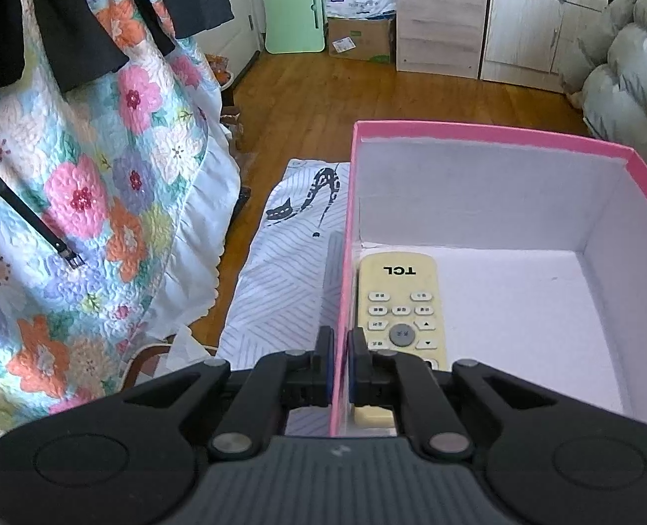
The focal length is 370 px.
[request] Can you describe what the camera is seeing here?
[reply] A black gripper is in front of an open box with a pale inside, which holds a handheld device with buttons. A colourful flowery cover hangs on the left, and a white cloth with a cat drawing lies beside the box. Behind them are a wooden-looking floor, a cardboard box and some pale cabinets.
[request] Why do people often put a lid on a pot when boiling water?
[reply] A lid keeps the heat in, so the water boils faster.
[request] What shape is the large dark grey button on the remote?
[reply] The large dark grey button is round.
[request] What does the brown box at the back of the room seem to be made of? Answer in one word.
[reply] Cardboard
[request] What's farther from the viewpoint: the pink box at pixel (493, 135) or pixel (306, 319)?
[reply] pixel (306, 319)
